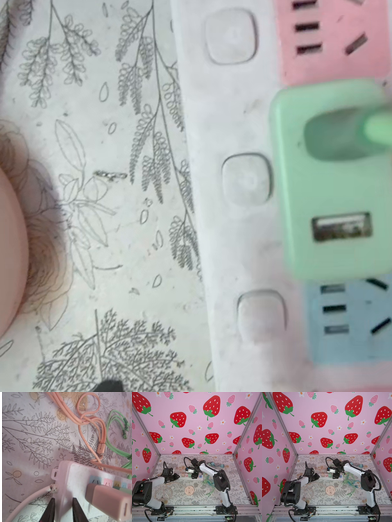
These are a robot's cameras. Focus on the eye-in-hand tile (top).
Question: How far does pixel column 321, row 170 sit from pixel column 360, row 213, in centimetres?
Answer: 1.2 cm

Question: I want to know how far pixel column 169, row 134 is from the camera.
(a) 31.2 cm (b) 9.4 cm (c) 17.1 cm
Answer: c

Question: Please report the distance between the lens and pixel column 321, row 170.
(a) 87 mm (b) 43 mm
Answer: a

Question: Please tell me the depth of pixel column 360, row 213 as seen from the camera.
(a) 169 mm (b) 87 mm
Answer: b

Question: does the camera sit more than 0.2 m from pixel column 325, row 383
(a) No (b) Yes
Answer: a

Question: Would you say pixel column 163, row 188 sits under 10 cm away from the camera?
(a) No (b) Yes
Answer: a

